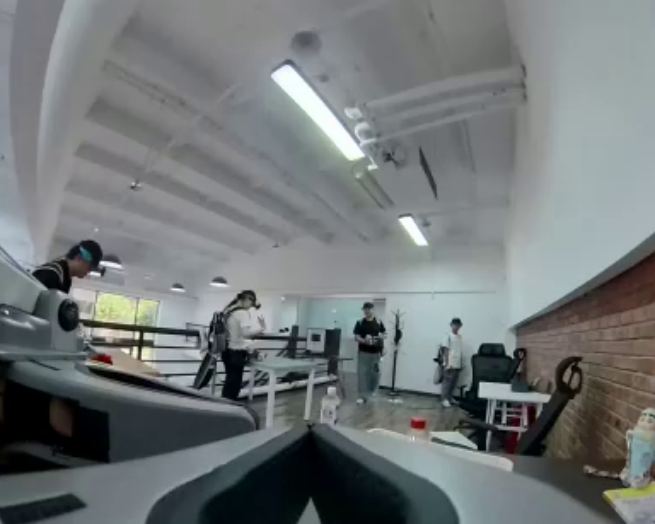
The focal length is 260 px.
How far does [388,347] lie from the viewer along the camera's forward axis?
204.64 inches

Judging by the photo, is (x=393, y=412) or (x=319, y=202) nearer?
(x=393, y=412)

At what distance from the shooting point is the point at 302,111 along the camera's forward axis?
271.7cm

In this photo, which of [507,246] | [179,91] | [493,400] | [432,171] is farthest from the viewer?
[507,246]

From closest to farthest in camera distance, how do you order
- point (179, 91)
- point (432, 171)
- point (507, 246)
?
point (179, 91)
point (432, 171)
point (507, 246)

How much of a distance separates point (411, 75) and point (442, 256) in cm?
400.2

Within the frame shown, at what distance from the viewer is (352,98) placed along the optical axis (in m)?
2.286

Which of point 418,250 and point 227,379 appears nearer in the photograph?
point 227,379

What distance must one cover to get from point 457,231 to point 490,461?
4.934 m

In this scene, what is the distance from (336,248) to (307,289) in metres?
1.267

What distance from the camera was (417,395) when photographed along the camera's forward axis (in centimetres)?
459.7

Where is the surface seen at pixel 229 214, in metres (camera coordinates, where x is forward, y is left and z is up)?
(5.210, 2.047, 1.039)

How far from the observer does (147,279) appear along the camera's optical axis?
5.476m

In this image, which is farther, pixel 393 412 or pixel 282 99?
pixel 393 412

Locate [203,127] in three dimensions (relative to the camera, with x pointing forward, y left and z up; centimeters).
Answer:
(278.5, 145.2, 166.1)

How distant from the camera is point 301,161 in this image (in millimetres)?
3645

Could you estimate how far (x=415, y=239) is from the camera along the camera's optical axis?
174.55 inches

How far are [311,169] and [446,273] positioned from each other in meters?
3.389

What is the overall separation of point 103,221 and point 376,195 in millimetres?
5988

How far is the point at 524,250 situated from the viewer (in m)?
2.473

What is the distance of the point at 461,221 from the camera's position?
4.316 metres

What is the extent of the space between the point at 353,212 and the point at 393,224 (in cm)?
92.4

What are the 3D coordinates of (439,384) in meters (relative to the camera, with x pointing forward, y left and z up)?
(4.436, -2.205, -2.325)
